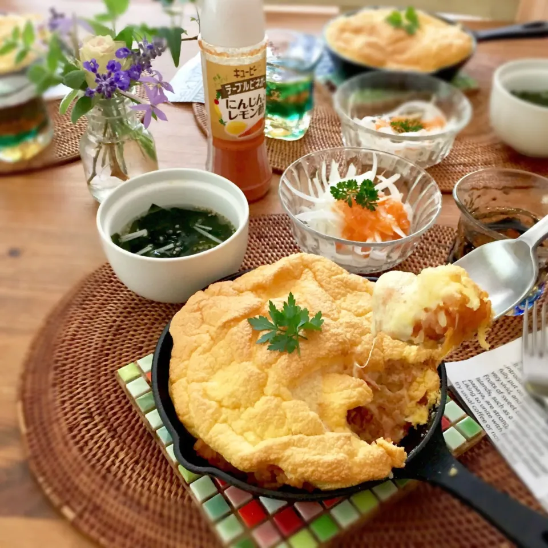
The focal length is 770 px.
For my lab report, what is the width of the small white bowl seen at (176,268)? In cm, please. Measured across, the small white bowl seen at (176,268) comes to 9.4 cm.
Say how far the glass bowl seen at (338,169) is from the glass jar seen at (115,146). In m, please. Between the glass bowl seen at (338,169) and the glass jar seen at (115,146), the distance is 0.164 m.
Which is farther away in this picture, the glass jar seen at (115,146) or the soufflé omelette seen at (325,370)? Out of the glass jar seen at (115,146) and the soufflé omelette seen at (325,370), the one further from the camera is the glass jar.
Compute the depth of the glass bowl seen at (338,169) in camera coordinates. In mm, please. The glass bowl seen at (338,169) sits 578 mm from the camera.
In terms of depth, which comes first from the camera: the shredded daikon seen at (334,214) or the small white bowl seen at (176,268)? Looking at the shredded daikon seen at (334,214) and the small white bowl seen at (176,268), what sits nearer the lens is the small white bowl.
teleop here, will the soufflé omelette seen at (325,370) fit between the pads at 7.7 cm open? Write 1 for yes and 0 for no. 0
